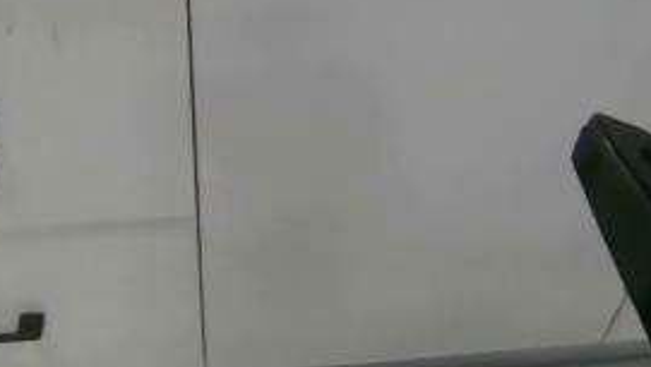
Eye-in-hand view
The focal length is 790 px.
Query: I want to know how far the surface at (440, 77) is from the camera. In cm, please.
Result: About 55.7 cm.
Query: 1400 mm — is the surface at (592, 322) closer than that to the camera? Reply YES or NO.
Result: YES.
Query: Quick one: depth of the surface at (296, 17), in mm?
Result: About 504 mm.
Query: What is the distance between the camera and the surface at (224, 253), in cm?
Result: About 62.6 cm.
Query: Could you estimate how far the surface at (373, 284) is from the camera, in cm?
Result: About 68.2 cm.
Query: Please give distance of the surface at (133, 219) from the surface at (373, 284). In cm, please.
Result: About 21.6 cm.
